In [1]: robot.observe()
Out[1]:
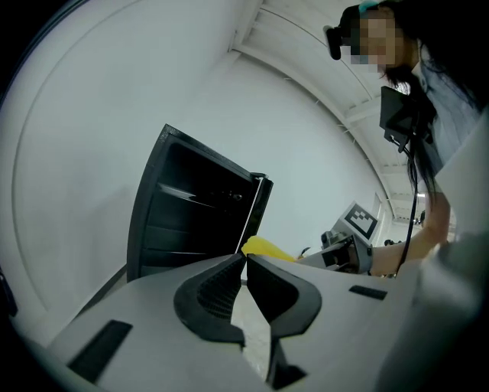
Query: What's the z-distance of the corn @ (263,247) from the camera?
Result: The distance between the camera and the corn @ (263,247) comes out to 16.5 cm.
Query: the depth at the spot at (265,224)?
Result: The camera is separated from the spot at (265,224) by 116.3 cm.
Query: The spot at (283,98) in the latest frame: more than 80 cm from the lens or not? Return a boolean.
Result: True
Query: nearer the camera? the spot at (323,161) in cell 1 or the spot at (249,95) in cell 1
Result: Comparing how far the spot at (323,161) in cell 1 and the spot at (249,95) in cell 1 are from the camera, the nearer is the spot at (249,95) in cell 1.
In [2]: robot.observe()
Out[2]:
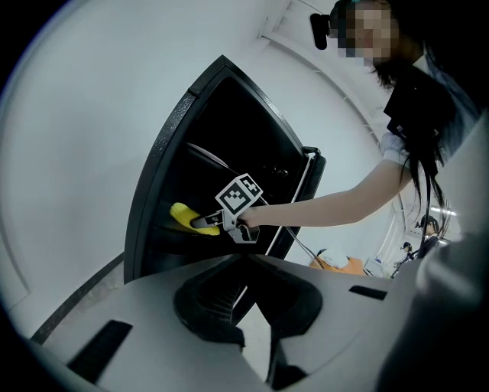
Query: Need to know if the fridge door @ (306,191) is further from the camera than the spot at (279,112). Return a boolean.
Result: True
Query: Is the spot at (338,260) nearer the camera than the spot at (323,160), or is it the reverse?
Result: Measured from the camera, the closer of the spot at (338,260) and the spot at (323,160) is the spot at (323,160).
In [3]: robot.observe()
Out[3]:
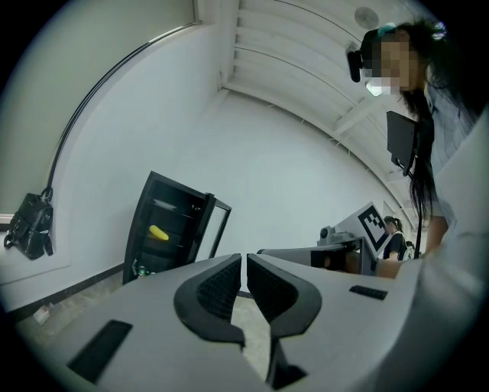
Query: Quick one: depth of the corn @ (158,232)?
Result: In camera coordinates, the corn @ (158,232) has a depth of 63.5 cm.
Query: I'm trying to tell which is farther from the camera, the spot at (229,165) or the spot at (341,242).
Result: Of the spot at (229,165) and the spot at (341,242), the one with the larger depth is the spot at (229,165).
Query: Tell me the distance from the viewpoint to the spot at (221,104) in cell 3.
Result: The spot at (221,104) in cell 3 sits 147.6 cm from the camera.
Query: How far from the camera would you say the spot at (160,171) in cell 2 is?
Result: The distance between the lens and the spot at (160,171) in cell 2 is 14.6 cm.
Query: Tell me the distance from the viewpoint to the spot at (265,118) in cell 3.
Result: The range from the camera to the spot at (265,118) in cell 3 is 154.4 cm.
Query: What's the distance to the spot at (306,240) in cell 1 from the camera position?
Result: The spot at (306,240) in cell 1 sits 133.8 cm from the camera.
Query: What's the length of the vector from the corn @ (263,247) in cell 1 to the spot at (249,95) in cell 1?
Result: The corn @ (263,247) in cell 1 and the spot at (249,95) in cell 1 sit about 148.9 cm from each other.
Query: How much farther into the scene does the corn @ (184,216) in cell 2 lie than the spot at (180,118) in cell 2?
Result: From the viewpoint, the corn @ (184,216) in cell 2 is farther than the spot at (180,118) in cell 2 by approximately 17.7 cm.
